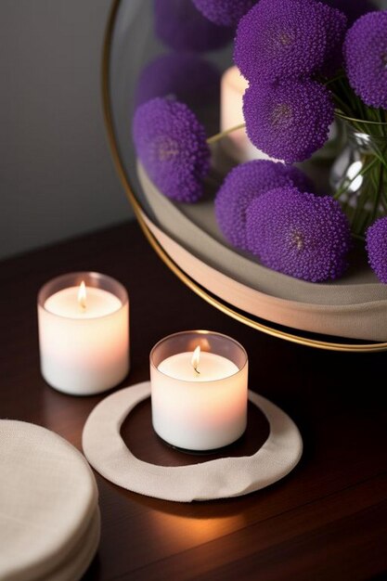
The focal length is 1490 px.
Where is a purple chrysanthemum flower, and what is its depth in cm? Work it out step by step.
Location: (299, 234)
Edge pixels: (247, 209), (345, 257)
Apparent size = √((345 − 247)² + (257 − 209)²) = 109 px
Actual size ≈ 6.9 cm
Distance from the camera = focal length × actual size ÷ apparent size = 1490 × 6.9 ÷ 109 = 94.3 cm
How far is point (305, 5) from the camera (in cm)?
88.8
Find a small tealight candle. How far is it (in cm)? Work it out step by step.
Location: (83, 332)
Edge pixels: (82, 272), (84, 394)
Apparent size = √((84 − 82)² + (394 − 272)²) = 122 px
Actual size ≈ 8.2 cm
Distance from the camera = focal length × actual size ÷ apparent size = 1490 × 8.2 ÷ 122 = 100.1 cm
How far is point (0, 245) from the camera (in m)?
1.198
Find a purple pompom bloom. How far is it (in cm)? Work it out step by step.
Location: (172, 148)
Edge pixels: (152, 99), (193, 201)
Apparent size = √((193 − 152)² + (201 − 99)²) = 110 px
Actual size ≈ 7.6 cm
Distance from the camera = focal length × actual size ÷ apparent size = 1490 × 7.6 ÷ 110 = 102.9 cm
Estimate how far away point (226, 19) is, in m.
0.985
